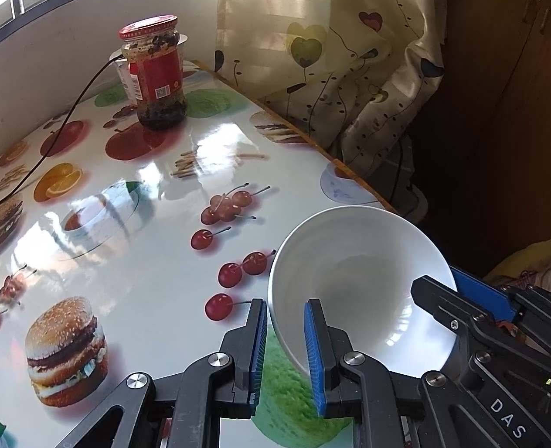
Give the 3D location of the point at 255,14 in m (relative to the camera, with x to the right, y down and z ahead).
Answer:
(-0.034, -0.330, 0.325)

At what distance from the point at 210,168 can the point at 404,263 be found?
0.640 feet

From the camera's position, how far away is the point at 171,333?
0.164 meters

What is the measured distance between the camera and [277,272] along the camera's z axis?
0.131m

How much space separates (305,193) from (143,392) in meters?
0.207

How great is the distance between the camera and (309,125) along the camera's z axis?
0.432 metres

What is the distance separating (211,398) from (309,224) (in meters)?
0.106

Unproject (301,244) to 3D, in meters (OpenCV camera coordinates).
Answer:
(0.014, 0.011, 0.145)

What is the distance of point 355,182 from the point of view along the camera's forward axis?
25.6cm

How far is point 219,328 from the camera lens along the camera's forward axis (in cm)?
17.0

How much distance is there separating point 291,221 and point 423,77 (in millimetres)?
385

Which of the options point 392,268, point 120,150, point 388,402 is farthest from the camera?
point 120,150

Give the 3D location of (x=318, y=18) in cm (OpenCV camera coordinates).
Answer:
(6.0, -30.0, 30.3)

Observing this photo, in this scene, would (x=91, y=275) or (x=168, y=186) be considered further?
(x=168, y=186)

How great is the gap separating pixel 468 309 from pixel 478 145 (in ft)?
2.547

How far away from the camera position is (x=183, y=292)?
0.601ft

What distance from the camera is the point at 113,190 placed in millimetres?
236

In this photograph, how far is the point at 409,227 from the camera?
0.153 m

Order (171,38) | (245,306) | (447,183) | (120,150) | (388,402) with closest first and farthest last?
(388,402) < (245,306) < (171,38) < (120,150) < (447,183)

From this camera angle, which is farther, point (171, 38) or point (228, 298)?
point (171, 38)

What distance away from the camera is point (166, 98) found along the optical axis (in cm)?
26.8

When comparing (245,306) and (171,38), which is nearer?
(245,306)

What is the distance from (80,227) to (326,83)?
0.405 m
